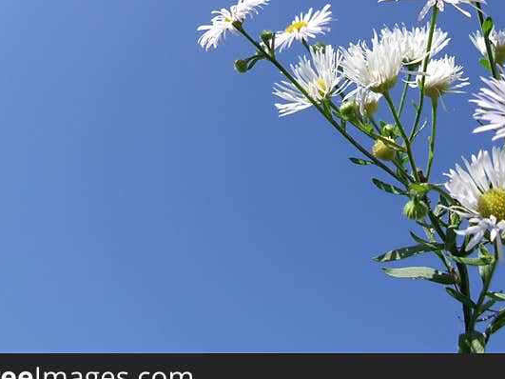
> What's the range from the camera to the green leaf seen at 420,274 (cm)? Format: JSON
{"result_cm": 12.7}
